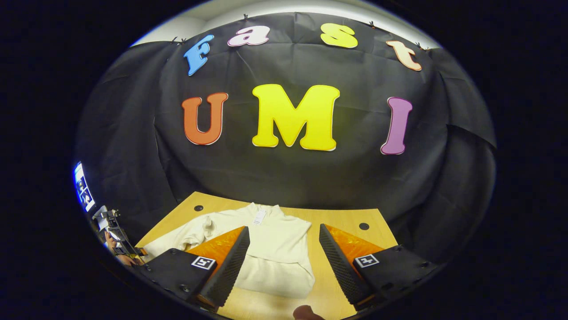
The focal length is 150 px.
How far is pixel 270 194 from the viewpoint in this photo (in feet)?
2.509

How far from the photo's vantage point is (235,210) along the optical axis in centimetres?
71.2

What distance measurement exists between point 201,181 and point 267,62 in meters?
0.869

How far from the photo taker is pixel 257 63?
0.530 meters

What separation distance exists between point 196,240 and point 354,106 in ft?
3.109

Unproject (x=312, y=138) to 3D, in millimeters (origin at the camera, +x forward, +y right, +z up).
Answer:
(629, 128, 134)

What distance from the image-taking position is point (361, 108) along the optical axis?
543mm

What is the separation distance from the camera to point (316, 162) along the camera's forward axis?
66.6 centimetres

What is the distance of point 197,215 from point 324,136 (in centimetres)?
79.3

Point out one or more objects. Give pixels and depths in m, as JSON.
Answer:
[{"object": "garment", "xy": [275, 248], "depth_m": 0.451}]

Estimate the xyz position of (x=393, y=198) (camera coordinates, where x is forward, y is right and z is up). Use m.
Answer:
(0.670, 0.684, -0.248)

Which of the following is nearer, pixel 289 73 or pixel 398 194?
pixel 289 73

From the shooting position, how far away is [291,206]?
30.69 inches

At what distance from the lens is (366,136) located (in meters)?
0.582

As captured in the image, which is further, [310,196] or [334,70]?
[310,196]

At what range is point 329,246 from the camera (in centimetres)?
10.4

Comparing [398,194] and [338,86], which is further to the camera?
[398,194]

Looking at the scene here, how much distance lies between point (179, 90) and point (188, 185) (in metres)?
0.743
